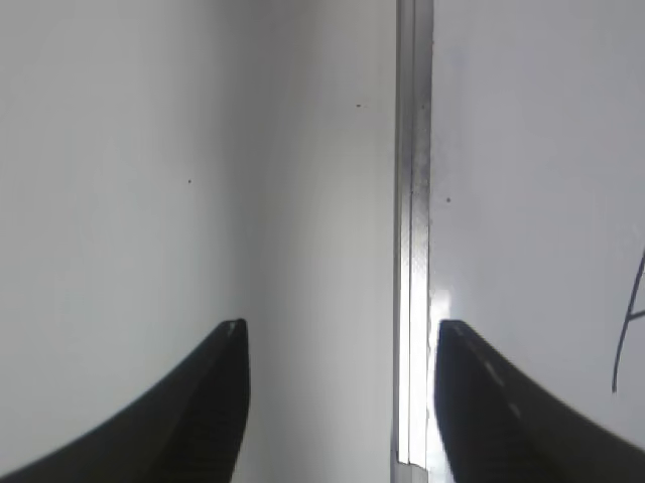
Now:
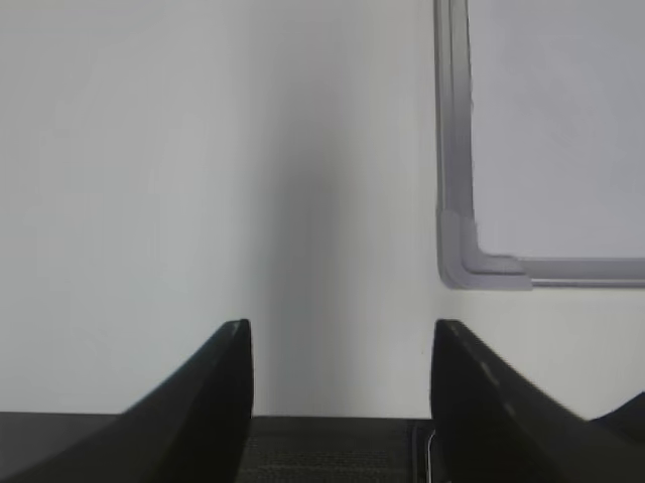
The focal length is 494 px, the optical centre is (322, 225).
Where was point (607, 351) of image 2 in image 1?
out of view
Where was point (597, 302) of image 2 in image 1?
out of view
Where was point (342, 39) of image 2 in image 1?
[291, 273]
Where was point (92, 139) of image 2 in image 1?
[24, 369]
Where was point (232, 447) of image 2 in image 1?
on the gripper
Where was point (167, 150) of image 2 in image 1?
[108, 385]
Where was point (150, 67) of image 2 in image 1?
[79, 291]
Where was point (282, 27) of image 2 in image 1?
[225, 254]
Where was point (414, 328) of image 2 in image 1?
out of view
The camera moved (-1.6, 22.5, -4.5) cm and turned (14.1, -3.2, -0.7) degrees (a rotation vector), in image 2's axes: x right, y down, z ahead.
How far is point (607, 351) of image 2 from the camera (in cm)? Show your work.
Match in image 1: out of view, so can't triangulate
Estimated depth ≈ 28.0 cm
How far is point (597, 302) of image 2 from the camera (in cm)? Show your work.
Match in image 1: out of view, so can't triangulate
Estimated depth ≈ 28.5 cm
